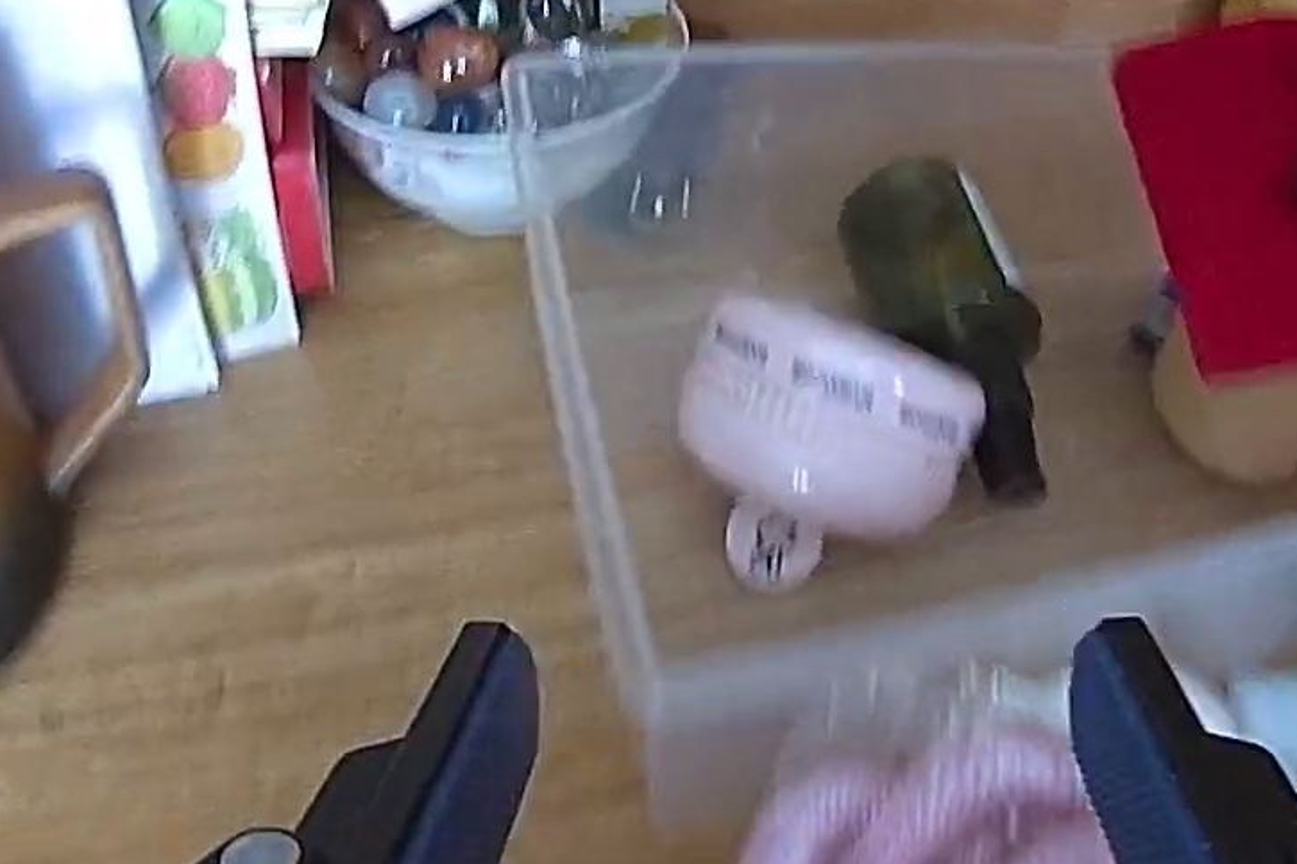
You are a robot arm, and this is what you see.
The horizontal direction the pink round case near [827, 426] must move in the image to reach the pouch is right.
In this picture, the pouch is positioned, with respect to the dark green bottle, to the right.
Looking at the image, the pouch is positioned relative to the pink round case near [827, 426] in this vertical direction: up.
